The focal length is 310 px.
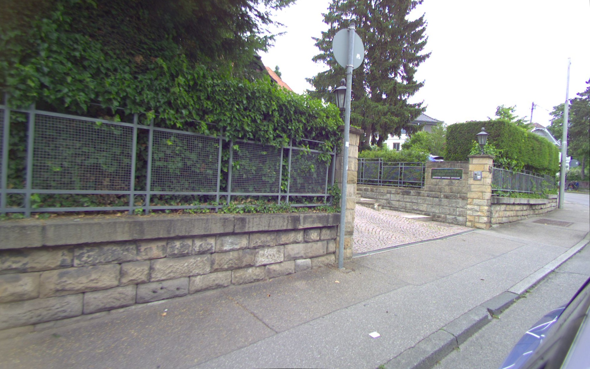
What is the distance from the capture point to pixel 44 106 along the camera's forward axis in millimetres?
2688

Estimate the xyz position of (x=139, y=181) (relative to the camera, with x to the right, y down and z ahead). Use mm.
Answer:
(-1648, 9, 3304)

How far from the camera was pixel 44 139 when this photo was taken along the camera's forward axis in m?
2.69

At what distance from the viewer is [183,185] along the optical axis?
3.49 meters

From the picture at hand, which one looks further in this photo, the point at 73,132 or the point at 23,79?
the point at 73,132

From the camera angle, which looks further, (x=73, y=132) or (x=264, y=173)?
(x=264, y=173)

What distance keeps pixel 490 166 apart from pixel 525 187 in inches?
157

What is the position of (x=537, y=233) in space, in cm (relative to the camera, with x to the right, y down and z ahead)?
(705, 143, 871)

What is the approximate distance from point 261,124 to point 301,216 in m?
1.31

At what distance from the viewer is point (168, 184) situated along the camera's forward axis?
3.44m

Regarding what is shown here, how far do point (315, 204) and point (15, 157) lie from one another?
11.5ft

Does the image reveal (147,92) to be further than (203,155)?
No

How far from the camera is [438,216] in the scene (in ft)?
32.9

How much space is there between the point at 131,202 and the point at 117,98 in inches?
38.2

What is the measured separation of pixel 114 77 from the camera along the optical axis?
2.90m

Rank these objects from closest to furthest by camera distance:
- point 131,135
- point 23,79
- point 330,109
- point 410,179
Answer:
point 23,79, point 131,135, point 330,109, point 410,179

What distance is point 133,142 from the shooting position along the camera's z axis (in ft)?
10.4

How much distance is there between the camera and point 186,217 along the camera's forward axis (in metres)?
3.18

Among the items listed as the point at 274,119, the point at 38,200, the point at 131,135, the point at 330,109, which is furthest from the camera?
the point at 330,109

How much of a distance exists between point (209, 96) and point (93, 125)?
3.92 ft

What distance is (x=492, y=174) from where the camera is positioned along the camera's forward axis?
354 inches

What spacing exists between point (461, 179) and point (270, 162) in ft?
25.4

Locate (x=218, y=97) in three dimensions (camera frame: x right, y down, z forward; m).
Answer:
(-0.85, -0.94, 3.55)
